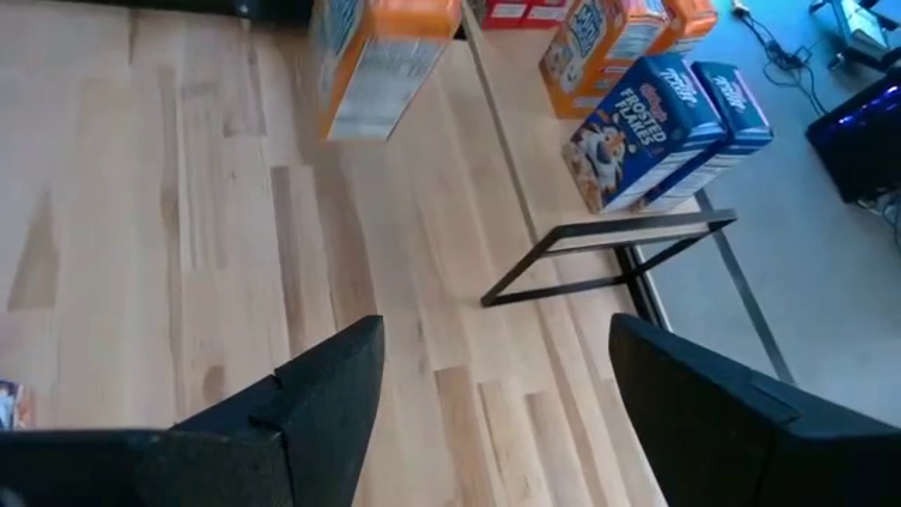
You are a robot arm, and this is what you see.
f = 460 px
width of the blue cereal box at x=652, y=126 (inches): 3.2
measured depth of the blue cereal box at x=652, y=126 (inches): 13.3
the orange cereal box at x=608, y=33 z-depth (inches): 14.6
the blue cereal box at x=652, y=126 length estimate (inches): 4.9
